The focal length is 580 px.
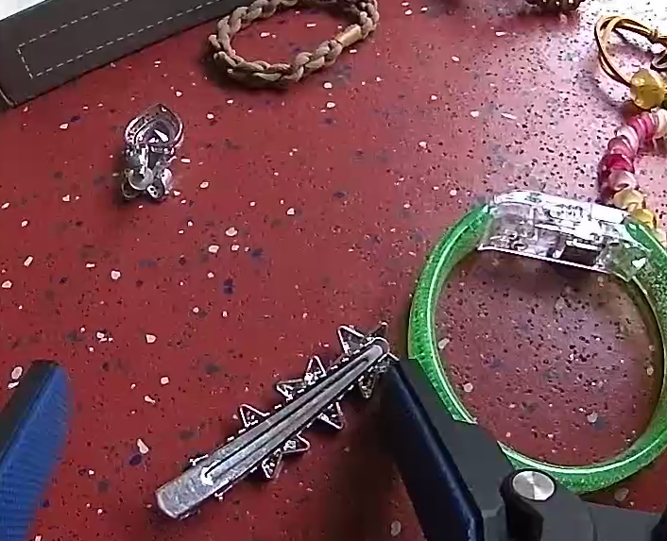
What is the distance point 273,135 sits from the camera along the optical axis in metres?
0.171

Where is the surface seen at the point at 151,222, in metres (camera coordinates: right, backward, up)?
(-0.050, -0.156, 0.013)

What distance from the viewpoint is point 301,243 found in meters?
0.152

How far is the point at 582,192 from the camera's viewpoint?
0.160 metres

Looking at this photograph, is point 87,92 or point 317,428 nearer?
point 317,428

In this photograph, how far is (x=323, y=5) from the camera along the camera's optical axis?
204 mm

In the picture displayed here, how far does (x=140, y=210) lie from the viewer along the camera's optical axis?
15.8 centimetres

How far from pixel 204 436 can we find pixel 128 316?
3.8 cm

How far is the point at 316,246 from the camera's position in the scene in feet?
0.497

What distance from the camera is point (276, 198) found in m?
0.159

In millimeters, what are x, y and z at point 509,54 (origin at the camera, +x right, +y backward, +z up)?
(65, -190, 74)

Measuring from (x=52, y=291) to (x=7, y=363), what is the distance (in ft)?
0.078

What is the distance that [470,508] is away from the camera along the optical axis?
7.8 cm

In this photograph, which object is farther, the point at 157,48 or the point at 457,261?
the point at 157,48

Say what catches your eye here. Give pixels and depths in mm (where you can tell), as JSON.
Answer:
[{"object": "braided bracelet", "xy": [295, 37]}, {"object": "silver star hair clip", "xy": [276, 429], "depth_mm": 120}, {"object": "silver brooch", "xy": [148, 150], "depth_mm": 160}, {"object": "green bangle", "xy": [559, 348]}]

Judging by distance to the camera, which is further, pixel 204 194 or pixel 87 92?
pixel 87 92

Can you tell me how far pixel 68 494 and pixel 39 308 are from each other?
52mm
